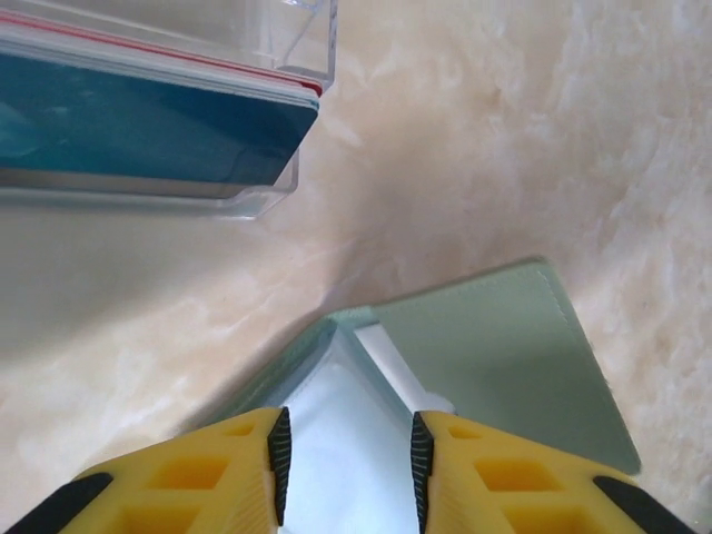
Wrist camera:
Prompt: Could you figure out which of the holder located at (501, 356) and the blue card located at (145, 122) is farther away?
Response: the holder

